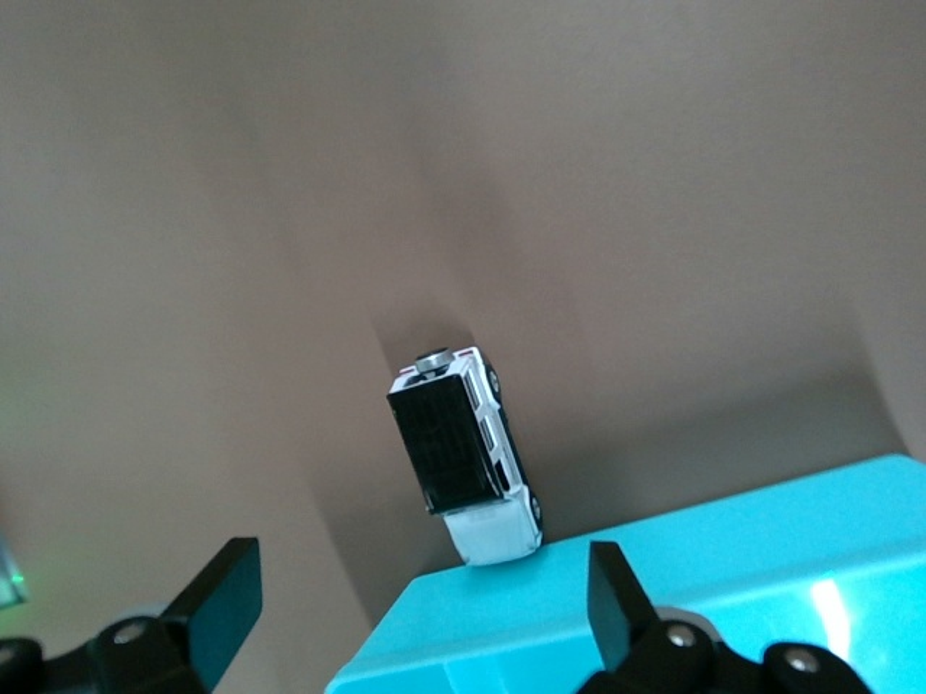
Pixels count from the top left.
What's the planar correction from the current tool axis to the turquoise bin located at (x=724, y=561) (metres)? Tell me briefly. 0.121 m right and 0.039 m down, then it's aligned.
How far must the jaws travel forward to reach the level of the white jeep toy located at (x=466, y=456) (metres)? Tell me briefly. About 0.109 m, forward only.
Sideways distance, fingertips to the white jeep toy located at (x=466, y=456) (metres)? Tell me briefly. Looks like 0.012 m right.
